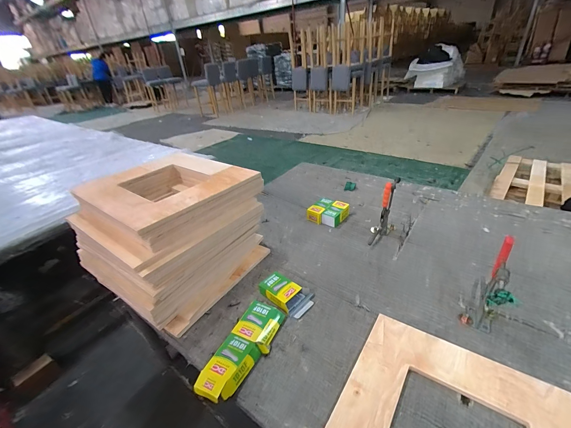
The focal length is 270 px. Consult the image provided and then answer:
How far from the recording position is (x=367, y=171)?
2751 mm

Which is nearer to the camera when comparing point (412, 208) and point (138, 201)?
point (138, 201)

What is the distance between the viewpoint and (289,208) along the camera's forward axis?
1.255m

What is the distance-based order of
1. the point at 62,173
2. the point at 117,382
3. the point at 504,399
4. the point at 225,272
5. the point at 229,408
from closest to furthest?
the point at 504,399, the point at 225,272, the point at 229,408, the point at 117,382, the point at 62,173

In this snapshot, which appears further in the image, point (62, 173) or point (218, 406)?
point (62, 173)

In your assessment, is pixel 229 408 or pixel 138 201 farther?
pixel 229 408

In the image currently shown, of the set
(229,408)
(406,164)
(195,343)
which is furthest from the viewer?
(406,164)

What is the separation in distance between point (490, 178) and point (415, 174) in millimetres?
569

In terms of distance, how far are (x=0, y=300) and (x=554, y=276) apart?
6.193ft

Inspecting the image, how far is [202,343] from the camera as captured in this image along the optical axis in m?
0.695

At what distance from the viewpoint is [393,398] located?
54.3cm

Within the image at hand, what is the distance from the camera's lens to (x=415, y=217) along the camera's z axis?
42.89 inches

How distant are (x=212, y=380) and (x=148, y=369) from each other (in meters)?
0.823

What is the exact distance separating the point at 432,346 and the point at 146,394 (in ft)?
3.663

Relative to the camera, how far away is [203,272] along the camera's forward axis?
0.771m

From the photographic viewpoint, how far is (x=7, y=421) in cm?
106.4

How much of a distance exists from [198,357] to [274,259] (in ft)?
1.260

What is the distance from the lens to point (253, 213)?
2.789 ft

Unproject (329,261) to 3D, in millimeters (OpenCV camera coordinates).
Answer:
(149, 163, 917)

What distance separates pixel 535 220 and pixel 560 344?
0.564 m

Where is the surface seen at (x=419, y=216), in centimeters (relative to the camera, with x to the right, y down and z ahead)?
(54.3, 0.9, 109.6)

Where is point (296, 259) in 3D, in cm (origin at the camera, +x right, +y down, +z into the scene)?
(4.0, 15.9, 94.1)

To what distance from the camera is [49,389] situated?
46.17 inches
